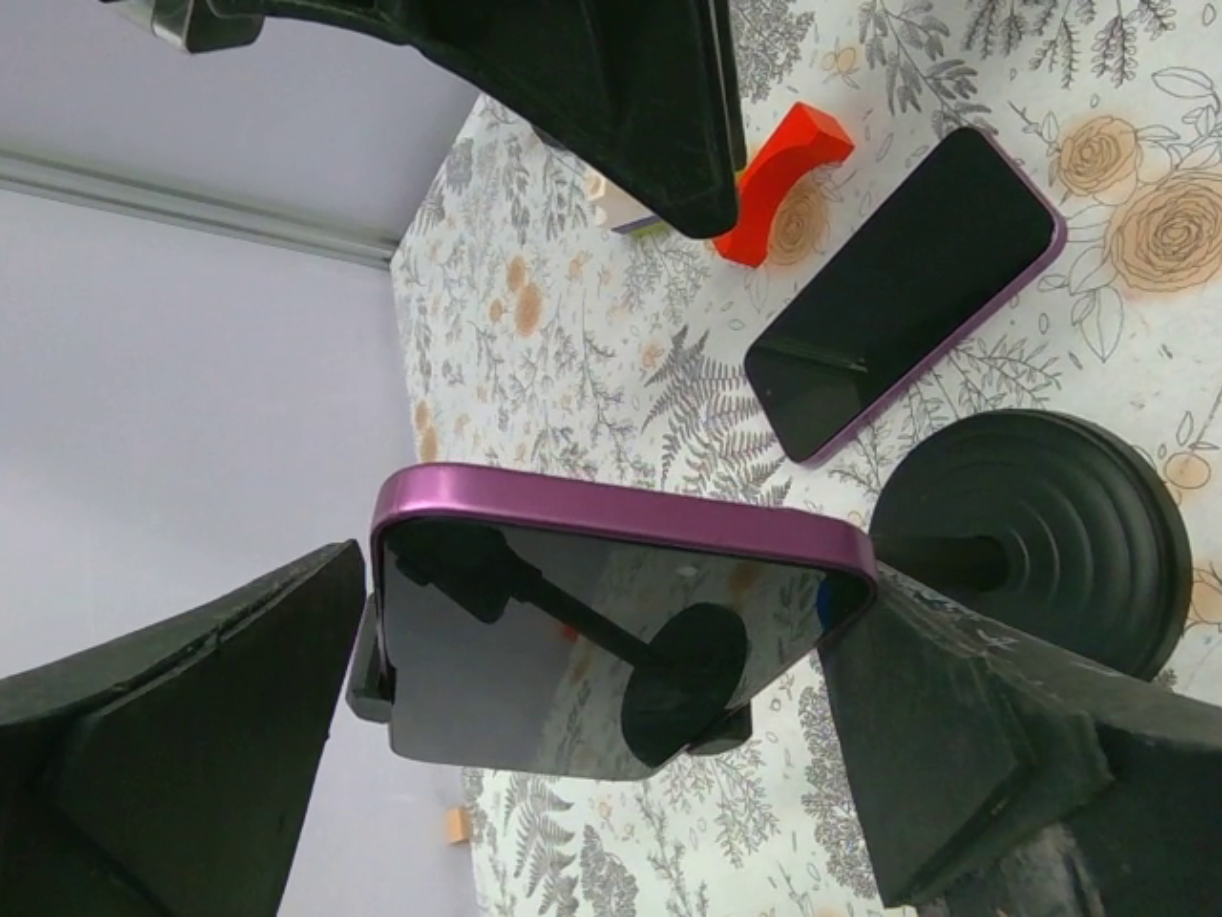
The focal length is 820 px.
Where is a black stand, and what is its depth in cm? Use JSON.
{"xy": [1030, 520], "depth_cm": 28.1}
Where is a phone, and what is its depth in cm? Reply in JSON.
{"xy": [961, 237], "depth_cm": 31.8}
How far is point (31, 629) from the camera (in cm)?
56.9
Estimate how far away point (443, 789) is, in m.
0.673
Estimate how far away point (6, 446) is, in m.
0.617
